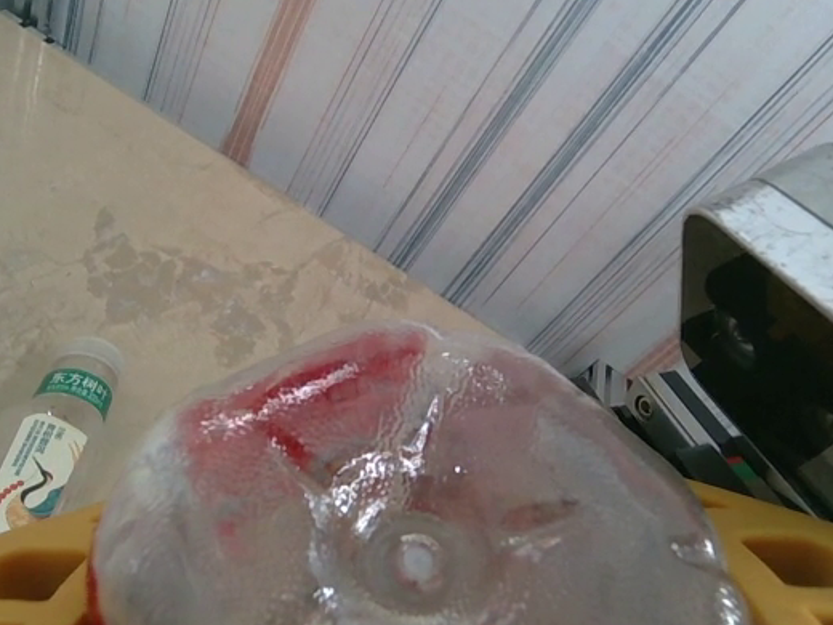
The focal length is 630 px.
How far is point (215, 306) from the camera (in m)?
0.496
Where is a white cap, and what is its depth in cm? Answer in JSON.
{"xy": [95, 348], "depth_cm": 37.8}
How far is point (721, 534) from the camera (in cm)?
7.0
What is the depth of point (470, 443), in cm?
7.1
